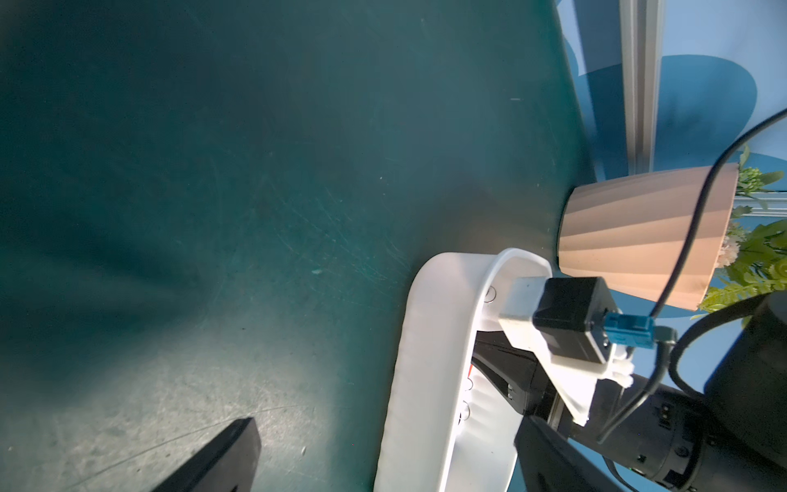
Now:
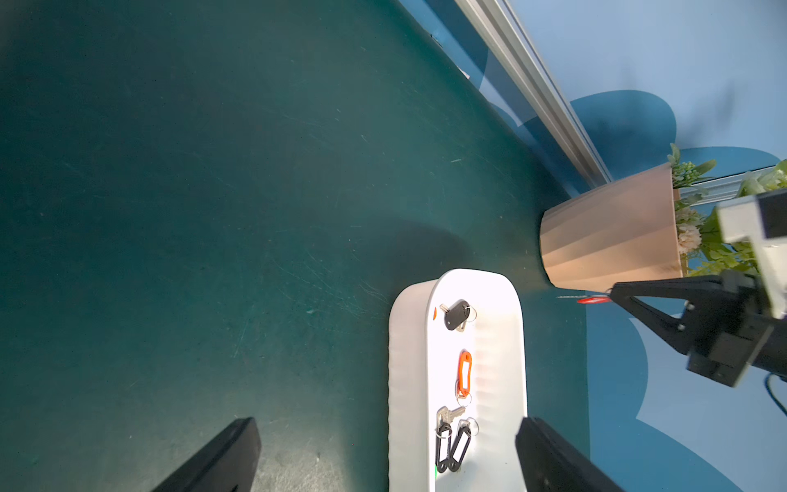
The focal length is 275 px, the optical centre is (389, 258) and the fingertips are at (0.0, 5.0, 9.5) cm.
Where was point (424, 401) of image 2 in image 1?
[449, 402]
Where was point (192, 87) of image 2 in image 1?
out of view
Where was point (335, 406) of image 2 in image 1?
[331, 392]
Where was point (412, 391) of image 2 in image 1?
[431, 388]
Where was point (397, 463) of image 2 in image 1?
[391, 458]
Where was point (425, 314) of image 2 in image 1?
[473, 298]
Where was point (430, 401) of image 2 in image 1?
[458, 402]
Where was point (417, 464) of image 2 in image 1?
[423, 464]
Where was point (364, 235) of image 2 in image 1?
[399, 176]
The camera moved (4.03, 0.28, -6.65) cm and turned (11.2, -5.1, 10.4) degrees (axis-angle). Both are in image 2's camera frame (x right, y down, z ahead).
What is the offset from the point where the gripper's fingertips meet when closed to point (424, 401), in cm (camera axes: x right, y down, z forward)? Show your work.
Match in image 1: (449, 402)
Lens distortion: small
With the camera's turn undone = (449, 402) rotated by (-11.2, 5.1, -10.4) degrees = (520, 466)
Shift in x = 520 - 424 = 96 px
Pixels from centre = 520 - 389 = 131 px
Depth = (focal length * move right - pixels from centre * move ahead) / shift = (275 * 4.03 - 131 * (-6.65)) / 96 = (1108.25 - (-871.15)) / 96 = 1979.4 / 96 = 20.6 cm
Right of the camera ≈ 2.6 cm
Down from the camera ≈ 10.0 cm
From the fingertips = (right, down, depth) - fingertips = (2.6, 10.0, 20.6) - (0.0, 5.0, 9.5) = (2.6, 5.0, 11.1) cm
Between the fingers? no
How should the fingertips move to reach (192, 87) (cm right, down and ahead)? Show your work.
Match in image 1: out of view, so can't triangulate
Estimated depth ≈ 17.7 cm
Right of the camera ≈ -12.7 cm
Down from the camera ≈ -10.4 cm
From the fingertips = (right, down, depth) - fingertips = (-12.7, -10.4, 17.7) - (0.0, 5.0, 9.5) = (-12.7, -15.4, 8.2) cm
Between the fingers? no
